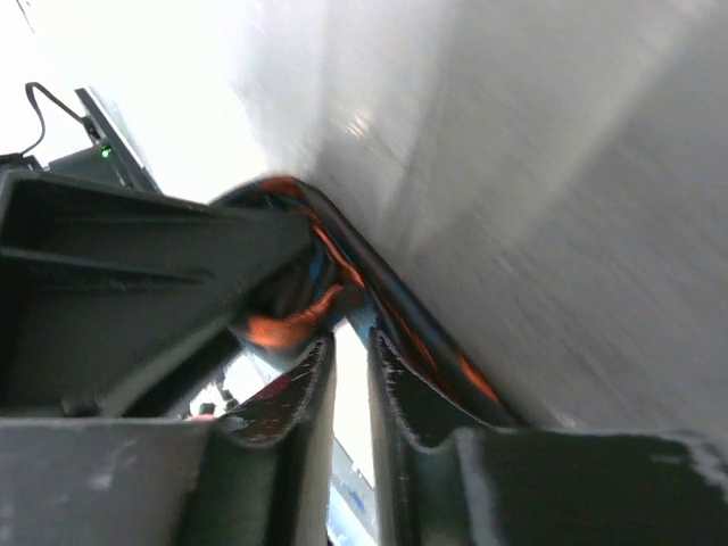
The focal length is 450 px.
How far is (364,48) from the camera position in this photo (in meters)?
0.090

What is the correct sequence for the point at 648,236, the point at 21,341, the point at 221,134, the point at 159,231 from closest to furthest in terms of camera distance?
the point at 648,236 < the point at 21,341 < the point at 159,231 < the point at 221,134

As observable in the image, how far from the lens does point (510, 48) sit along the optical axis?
65 mm

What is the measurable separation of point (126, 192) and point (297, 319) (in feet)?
0.198

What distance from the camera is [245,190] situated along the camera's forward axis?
14.3 centimetres

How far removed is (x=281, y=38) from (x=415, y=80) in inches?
1.92

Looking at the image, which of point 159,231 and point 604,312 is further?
point 159,231

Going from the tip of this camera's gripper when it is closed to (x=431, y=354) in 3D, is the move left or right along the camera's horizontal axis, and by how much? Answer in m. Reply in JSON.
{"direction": "right", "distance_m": 0.022}

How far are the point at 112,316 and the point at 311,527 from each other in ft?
0.247

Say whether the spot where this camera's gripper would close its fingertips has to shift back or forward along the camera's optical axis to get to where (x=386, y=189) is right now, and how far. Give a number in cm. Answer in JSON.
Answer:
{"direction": "back", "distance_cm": 4.0}

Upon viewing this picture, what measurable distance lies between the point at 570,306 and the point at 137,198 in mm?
115

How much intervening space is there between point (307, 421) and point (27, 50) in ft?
2.531

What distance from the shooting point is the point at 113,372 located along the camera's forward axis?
0.104 m

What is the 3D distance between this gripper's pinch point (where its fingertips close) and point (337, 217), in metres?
0.041

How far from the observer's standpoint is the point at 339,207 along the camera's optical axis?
13.4 cm

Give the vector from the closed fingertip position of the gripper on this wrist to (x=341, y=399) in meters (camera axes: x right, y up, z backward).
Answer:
(-0.009, -0.049, -0.103)

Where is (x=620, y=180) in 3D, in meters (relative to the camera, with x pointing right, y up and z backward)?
(0.036, 0.013, -0.061)

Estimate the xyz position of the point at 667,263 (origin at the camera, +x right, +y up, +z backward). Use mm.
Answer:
(42, 2, -62)

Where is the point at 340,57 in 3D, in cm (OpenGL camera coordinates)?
(-0.5, 4.8, -9.7)

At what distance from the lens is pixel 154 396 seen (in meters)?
0.134

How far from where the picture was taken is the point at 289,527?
61 mm

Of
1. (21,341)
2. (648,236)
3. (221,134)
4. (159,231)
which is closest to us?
(648,236)

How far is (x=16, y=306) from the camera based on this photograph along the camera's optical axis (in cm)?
10.7

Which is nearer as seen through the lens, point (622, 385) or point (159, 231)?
point (622, 385)

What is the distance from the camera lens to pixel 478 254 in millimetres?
93

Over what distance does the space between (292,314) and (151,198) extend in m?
0.053

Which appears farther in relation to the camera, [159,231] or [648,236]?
[159,231]
